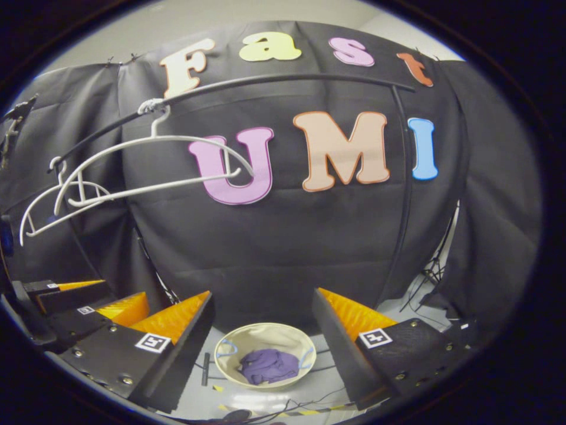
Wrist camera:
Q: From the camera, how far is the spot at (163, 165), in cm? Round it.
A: 58 cm.
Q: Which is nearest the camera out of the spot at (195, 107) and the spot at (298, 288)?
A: The spot at (195, 107).
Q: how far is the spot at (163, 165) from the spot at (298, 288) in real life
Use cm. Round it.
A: 81 cm.
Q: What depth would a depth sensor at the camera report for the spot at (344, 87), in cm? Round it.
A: 51 cm.
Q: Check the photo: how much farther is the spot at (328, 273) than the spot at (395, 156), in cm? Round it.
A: 16 cm.
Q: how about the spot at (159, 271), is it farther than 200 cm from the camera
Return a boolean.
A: False
